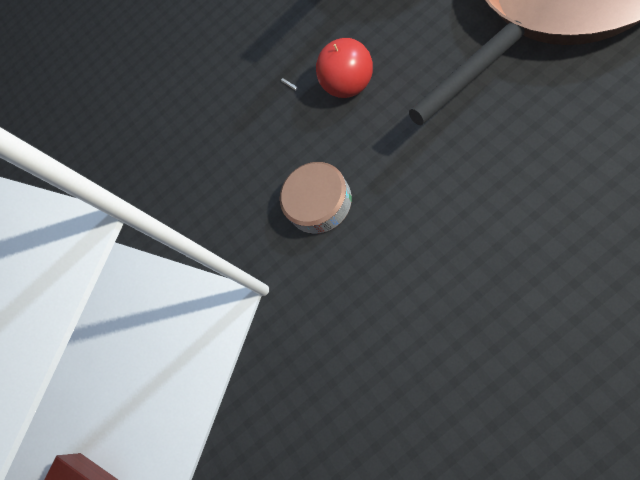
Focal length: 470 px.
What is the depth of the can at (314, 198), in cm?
56.7
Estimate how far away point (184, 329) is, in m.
0.595
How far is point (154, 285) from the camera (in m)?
0.632
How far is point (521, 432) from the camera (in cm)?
45.0
